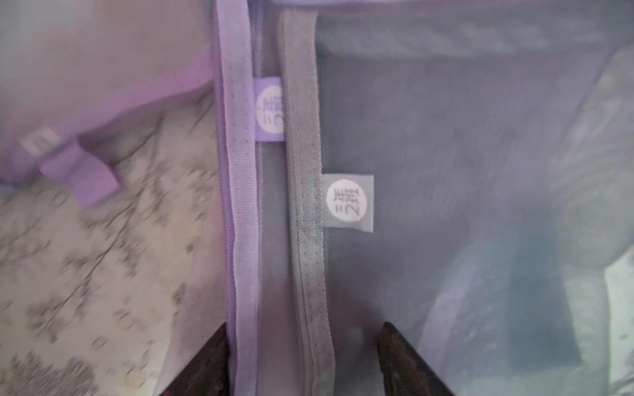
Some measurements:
1. What distance is there between the round white label near [346, 200] and the bag near [100, 61], in cm? Just the number.
10.7
2. Hey, how wide's the round white label near [346, 200], in cm? Just the number.
1.6
3. What is the depth value of the round white label near [346, 200], in cm? Just the number.
8.5
